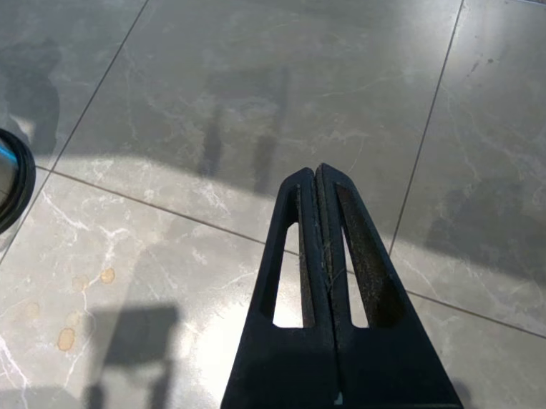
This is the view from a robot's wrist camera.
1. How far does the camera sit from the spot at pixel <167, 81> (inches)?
33.8 inches
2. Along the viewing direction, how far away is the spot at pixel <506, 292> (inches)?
26.6 inches
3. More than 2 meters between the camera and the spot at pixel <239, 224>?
no
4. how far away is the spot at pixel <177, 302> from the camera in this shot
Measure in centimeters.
72.1 centimeters
